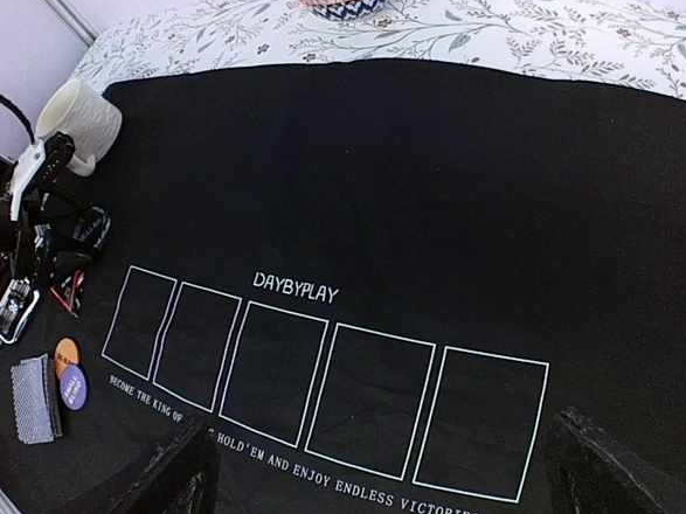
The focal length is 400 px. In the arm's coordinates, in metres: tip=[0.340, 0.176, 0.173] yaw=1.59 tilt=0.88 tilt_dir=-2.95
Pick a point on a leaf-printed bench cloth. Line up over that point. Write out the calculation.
Leaf-printed bench cloth: pixel (526, 29)
Where the gripper would land: (434, 415)
Offset right in the image ≈ 0.125 m
Offset up in the image ≈ 0.337 m
Image right, in the arm's axes = (cos(yaw), sin(yaw)) = (cos(1.59), sin(1.59)) = (-0.019, 1.000)
Image up, in the arm's axes = (-sin(yaw), cos(yaw)) = (-1.000, -0.019)
Move = offset right × image right + offset up × image up = 0.125 × (-0.019, 1.000) + 0.337 × (-1.000, -0.019) = (-0.339, 0.119) m
Target = tip + move = (0.340, 0.176) + (-0.339, 0.119) = (0.001, 0.295) m
Length of the move = √((-0.339)² + 0.119²) = 0.359 m
Lined up before the move (within 0.02 m)? 0.359 ≥ 0.02, so no
